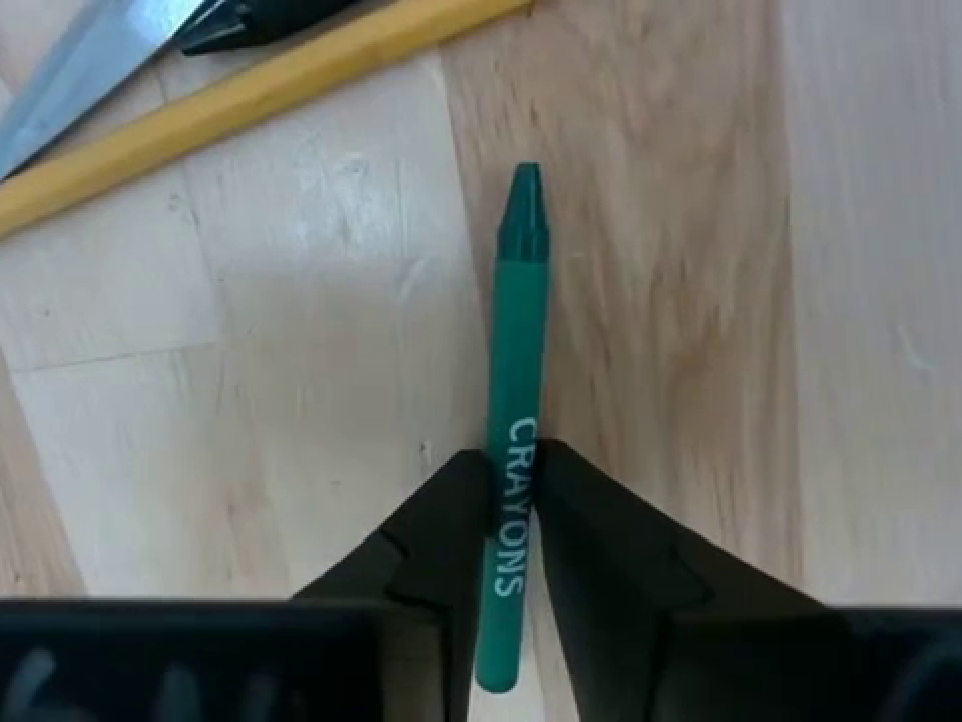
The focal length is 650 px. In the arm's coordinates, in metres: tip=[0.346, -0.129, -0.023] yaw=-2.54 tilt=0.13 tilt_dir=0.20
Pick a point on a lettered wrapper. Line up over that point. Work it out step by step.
Lettered wrapper: at (512, 452)
Where the gripper would land: (518, 480)
Offset right in the picture ~ -0.001 m
Offset up in the picture ~ 0.014 m
Picture right, in the arm's axes = (cos(yaw), sin(yaw)) = (cos(-2.54), sin(-2.54)) = (-0.824, -0.566)
Picture up, in the arm's axes = (-sin(yaw), cos(yaw)) = (0.566, -0.824)
Move = offset right * picture right + offset up * picture up = -0.001 * (-0.824, -0.566) + 0.014 * (0.566, -0.824) = (0.009, -0.011) m
Target = tip + move = (0.346, -0.129) + (0.009, -0.011) = (0.355, -0.140) m
Length of the move = sqrt(0.009**2 + (-0.011)**2) = 0.014 m
Already lined up (within 0.02 m)? 0.014 < 0.02, so yes
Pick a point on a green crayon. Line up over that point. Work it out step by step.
Green crayon: at (516, 343)
Where the gripper would land: (518, 480)
Offset right in the picture ~ 0.000 m
Offset up in the picture ~ 0.029 m
Picture right, in the arm's axes = (cos(yaw), sin(yaw)) = (cos(-2.54), sin(-2.54)) = (-0.824, -0.566)
Picture up, in the arm's axes = (-sin(yaw), cos(yaw)) = (0.566, -0.824)
Move = offset right * picture right + offset up * picture up = 0.000 * (-0.824, -0.566) + 0.029 * (0.566, -0.824) = (0.016, -0.024) m
Target = tip + move = (0.346, -0.129) + (0.016, -0.024) = (0.362, -0.153) m
Length of the move = sqrt(0.016**2 + (-0.024)**2) = 0.029 m
Already lined up (within 0.02 m)? 0.029 >= 0.02, so no
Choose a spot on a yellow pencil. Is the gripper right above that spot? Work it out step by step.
Yellow pencil: at (173, 131)
Where the gripper would land: (518, 480)
Offset right in the picture ~ -0.043 m
Offset up in the picture ~ 0.055 m
Picture right, in the arm's axes = (cos(yaw), sin(yaw)) = (cos(-2.54), sin(-2.54)) = (-0.824, -0.566)
Picture up, in the arm's axes = (-sin(yaw), cos(yaw)) = (0.566, -0.824)
Move = offset right * picture right + offset up * picture up = -0.043 * (-0.824, -0.566) + 0.055 * (0.566, -0.824) = (0.067, -0.021) m
Target = tip + move = (0.346, -0.129) + (0.067, -0.021) = (0.413, -0.150) m
Length of the move = sqrt(0.067**2 + (-0.021)**2) = 0.070 m
Lined up (within 0.02 m)? 0.070 >= 0.02, so no
